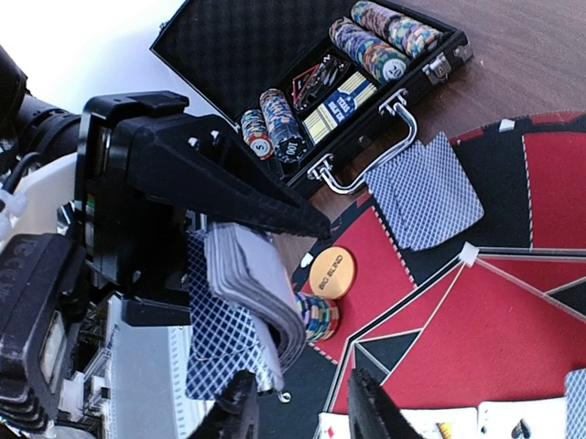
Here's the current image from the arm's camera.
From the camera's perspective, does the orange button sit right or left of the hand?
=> Right
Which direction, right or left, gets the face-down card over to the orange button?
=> Left
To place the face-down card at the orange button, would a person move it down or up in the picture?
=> Down
